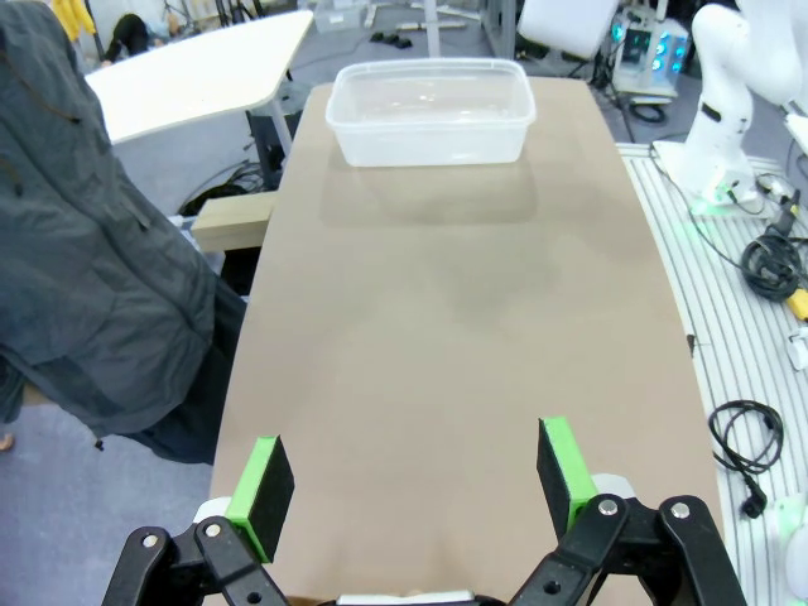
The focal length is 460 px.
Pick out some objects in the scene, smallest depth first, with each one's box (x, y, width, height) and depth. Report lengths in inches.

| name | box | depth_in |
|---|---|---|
| black power cable | [708, 400, 76, 119] | 19.2 |
| black power cable | [649, 141, 159, 161] | 27.7 |
| clear plastic container | [326, 58, 209, 109] | 32.2 |
| white table | [86, 11, 227, 144] | 40.3 |
| wooden block | [191, 192, 88, 60] | 64.6 |
| black power cable | [629, 101, 39, 24] | 87.9 |

